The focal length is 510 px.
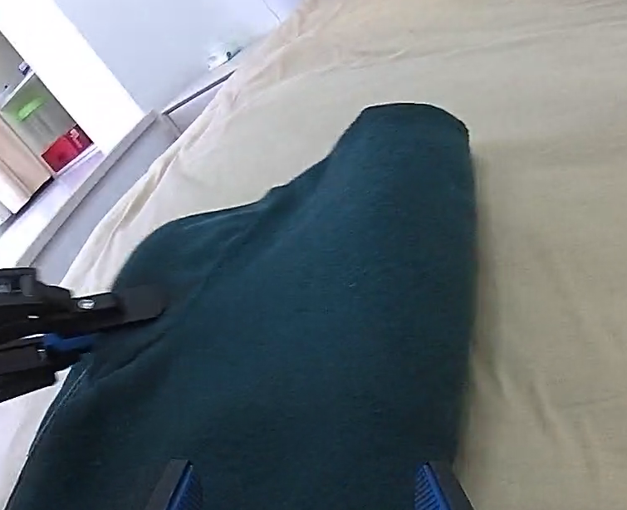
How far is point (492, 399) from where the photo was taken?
0.183 meters

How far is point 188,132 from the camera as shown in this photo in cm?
86.3

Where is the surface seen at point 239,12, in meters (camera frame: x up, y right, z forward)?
(0.929, -0.269, 1.785)

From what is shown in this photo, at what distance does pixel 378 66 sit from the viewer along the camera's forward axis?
0.564 meters

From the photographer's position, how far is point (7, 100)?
1.889 metres

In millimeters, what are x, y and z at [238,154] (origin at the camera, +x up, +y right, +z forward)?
(112, -81, 557)

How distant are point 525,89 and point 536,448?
0.291 meters

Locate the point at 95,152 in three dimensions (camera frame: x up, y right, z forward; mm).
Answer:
(419, -826, 1840)

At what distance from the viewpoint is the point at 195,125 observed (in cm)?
89.5

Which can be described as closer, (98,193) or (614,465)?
(614,465)

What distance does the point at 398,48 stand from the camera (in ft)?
1.935

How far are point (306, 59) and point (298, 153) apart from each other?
1.178ft

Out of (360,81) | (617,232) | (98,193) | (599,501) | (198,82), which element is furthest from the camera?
(198,82)

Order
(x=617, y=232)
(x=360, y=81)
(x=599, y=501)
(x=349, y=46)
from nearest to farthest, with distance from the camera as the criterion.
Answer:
(x=599, y=501)
(x=617, y=232)
(x=360, y=81)
(x=349, y=46)

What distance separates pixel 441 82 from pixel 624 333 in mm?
326

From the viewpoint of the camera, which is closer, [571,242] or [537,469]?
[537,469]

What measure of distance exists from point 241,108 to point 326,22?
438mm

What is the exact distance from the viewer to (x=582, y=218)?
0.231 metres

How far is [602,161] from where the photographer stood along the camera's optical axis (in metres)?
0.253

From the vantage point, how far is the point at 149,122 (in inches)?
68.26

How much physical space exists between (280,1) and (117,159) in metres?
0.809

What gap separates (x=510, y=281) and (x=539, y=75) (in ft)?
0.746

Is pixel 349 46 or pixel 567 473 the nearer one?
pixel 567 473
